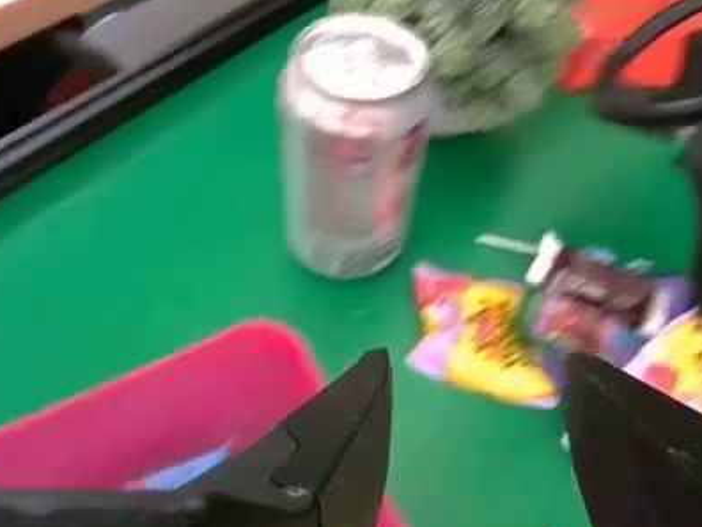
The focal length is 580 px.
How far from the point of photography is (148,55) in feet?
1.301

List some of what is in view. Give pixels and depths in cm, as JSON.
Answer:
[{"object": "silver can", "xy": [350, 142], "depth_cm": 23.4}]

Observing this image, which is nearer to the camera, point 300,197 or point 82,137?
point 300,197

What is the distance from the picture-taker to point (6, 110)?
784mm

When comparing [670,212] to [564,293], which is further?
[670,212]

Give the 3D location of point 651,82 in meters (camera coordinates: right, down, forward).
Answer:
(0.235, -0.142, 0.430)

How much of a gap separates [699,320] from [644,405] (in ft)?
0.811

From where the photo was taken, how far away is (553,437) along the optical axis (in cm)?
27.5

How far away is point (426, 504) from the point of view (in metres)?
0.255

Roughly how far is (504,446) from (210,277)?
0.177 meters

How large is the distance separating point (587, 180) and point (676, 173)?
0.071 metres

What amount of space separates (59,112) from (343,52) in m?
0.209

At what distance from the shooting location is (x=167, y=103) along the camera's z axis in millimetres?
392

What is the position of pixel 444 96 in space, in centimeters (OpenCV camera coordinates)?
(5.3, -9.4, 32.5)

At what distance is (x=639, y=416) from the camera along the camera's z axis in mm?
73

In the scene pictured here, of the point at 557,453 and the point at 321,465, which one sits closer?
the point at 321,465

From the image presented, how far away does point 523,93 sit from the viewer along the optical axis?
1.010 feet

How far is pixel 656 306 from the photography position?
0.298 meters
